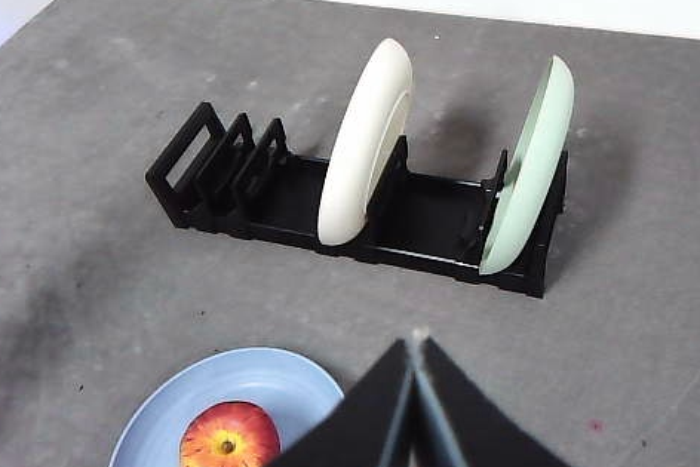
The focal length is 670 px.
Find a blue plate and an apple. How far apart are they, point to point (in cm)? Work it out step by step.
Blue plate: pixel (294, 390), depth: about 57.9 cm
Apple: pixel (232, 439), depth: about 50.6 cm
Difference in the image plane: about 3.8 cm
Depth difference = 57.9 - 50.6 = 7.3 cm
Total distance = sqrt(difference in the image plane^2 + depth difference^2) = sqrt(3.8^2 + 7.3^2) = 8.2 cm
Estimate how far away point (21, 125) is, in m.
0.85
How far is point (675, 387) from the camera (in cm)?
54.8
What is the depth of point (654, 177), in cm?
69.1
